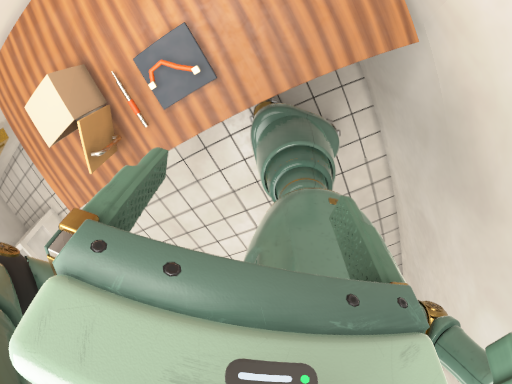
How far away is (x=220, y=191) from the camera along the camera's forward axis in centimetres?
168.6

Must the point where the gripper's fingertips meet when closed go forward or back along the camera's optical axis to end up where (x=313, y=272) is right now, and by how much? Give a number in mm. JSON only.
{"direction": "forward", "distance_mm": 240}

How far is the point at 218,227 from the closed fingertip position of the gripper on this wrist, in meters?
1.760

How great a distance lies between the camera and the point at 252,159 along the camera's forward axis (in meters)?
1.546

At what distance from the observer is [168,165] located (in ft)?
5.210

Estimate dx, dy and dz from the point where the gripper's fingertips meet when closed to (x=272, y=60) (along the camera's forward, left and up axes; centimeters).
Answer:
(32.5, -3.6, 27.7)

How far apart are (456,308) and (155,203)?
6.737 ft

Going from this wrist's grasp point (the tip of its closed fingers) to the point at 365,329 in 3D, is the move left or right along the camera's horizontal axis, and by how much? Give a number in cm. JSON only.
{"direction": "right", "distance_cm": 3.0}

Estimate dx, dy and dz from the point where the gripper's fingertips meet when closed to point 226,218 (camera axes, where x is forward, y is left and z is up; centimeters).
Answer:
(166.2, 21.7, -19.9)

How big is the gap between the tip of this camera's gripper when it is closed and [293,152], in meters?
0.773

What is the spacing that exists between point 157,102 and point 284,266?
0.461 m

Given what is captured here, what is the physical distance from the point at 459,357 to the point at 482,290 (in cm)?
57.3

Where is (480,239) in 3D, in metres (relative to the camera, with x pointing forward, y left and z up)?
(0.579, -0.752, -0.159)

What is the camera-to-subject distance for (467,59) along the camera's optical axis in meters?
0.371

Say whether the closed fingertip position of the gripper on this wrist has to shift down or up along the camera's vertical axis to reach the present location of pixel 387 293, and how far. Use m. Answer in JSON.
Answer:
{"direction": "down", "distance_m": 0.037}

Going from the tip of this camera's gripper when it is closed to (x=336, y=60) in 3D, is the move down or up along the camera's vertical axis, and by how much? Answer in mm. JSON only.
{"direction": "up", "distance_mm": 282}

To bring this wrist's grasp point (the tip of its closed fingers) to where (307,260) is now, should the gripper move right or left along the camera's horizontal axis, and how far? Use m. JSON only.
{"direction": "right", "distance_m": 0.092}

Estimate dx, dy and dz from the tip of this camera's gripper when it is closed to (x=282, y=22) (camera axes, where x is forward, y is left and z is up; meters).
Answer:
(0.277, -0.056, 0.348)

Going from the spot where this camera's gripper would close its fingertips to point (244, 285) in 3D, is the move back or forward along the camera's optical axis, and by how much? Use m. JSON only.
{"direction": "back", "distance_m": 0.094}

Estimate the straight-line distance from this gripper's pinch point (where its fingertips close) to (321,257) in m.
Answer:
0.331
